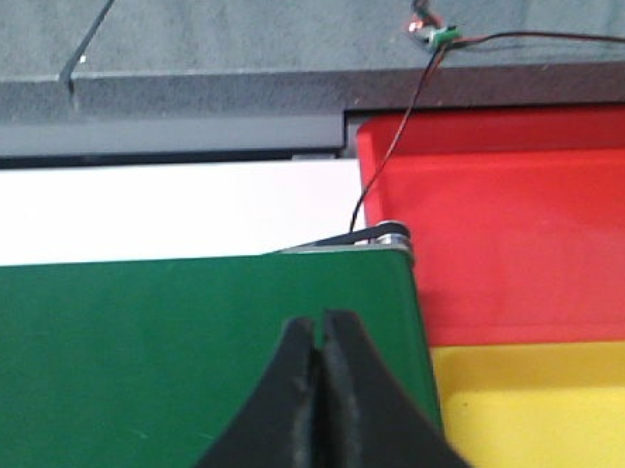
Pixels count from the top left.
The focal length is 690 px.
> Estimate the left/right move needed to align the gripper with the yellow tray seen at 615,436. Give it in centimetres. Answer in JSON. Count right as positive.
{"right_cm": 16.3}
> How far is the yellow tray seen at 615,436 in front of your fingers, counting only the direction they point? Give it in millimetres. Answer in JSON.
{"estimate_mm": 218}
